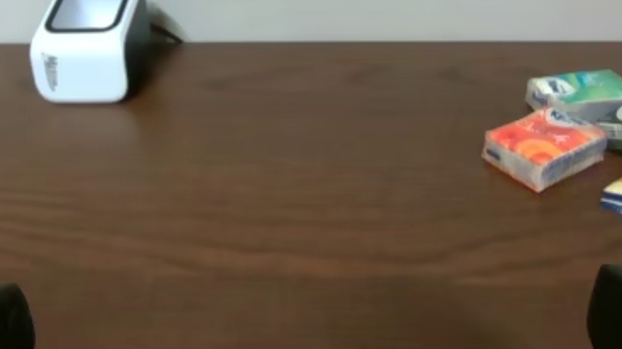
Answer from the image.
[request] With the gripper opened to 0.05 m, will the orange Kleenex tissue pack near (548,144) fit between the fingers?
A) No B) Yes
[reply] A) No
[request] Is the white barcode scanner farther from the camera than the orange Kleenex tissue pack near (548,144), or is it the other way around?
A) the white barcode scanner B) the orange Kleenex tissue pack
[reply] A) the white barcode scanner
